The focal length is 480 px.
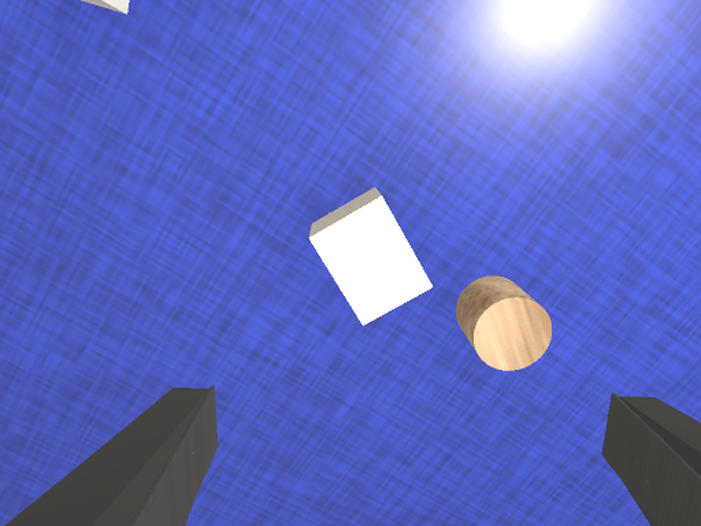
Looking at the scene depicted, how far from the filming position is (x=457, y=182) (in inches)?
9.07

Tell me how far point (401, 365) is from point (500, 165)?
0.113m

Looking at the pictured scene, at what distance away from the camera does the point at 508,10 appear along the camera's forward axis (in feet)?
0.692

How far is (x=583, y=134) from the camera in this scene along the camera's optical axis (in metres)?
0.226

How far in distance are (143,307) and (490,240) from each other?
17.6 centimetres

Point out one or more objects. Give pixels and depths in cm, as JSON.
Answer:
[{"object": "block", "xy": [368, 256], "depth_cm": 20.5}, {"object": "cylinder", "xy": [503, 323], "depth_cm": 21.5}]

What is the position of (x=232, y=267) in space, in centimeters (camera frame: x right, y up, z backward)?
(-5.8, -0.2, -23.8)

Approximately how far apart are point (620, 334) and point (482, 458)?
10.1 cm

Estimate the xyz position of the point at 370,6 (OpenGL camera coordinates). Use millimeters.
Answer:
(9, 111, -209)

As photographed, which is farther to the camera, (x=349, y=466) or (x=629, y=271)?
(x=349, y=466)

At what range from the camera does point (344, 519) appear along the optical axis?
0.280m

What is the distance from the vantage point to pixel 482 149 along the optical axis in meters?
0.227

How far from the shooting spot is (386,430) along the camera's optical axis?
266 millimetres

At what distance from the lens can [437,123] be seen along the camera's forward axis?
223 millimetres

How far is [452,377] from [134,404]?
0.556ft

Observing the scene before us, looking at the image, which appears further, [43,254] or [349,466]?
[349,466]

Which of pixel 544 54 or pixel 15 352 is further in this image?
pixel 15 352

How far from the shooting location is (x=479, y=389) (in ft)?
0.855
